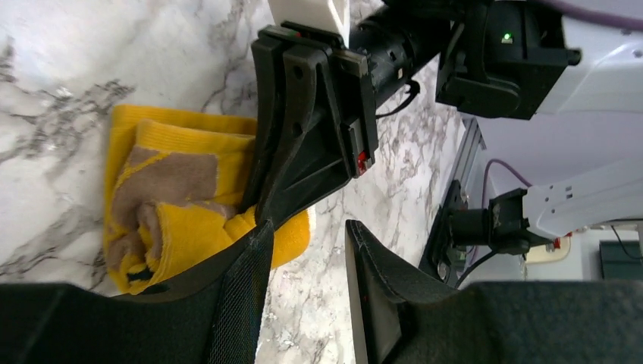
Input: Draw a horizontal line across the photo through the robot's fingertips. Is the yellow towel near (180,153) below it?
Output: no
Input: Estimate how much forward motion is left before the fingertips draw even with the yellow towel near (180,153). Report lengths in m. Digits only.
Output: 0.057
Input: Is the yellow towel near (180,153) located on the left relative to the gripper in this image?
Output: yes
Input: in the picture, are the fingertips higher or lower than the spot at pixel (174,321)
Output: higher
